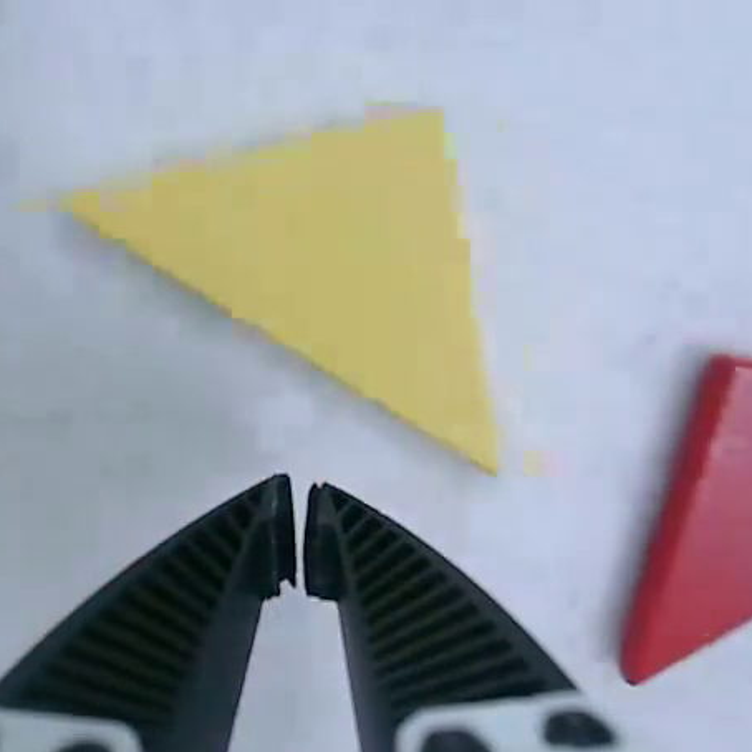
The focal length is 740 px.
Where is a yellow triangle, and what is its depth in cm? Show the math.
Pixel: (343, 284)
Opposite edges: (273, 342), (413, 111)
Apparent size = √((413 - 273)² + (342 - 111)²) = 270 px
Physical size ≈ 4.9 cm
Depth = focal length · physical size / apparent size = 740 · 4.9 / 270 = 13.4 cm
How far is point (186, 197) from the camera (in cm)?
13.8
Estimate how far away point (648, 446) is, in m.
0.15
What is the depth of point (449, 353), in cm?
14.4
